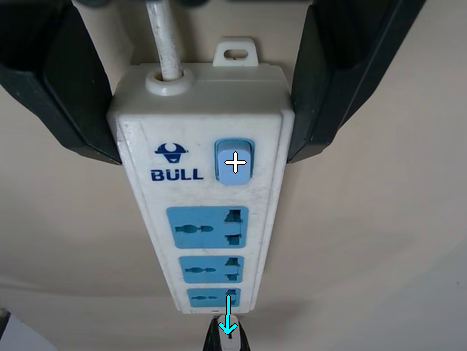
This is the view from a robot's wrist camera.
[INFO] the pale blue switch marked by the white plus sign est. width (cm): 1
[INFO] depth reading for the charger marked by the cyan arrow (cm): 21
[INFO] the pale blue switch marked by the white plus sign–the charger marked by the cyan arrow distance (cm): 17
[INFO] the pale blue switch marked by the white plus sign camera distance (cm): 9
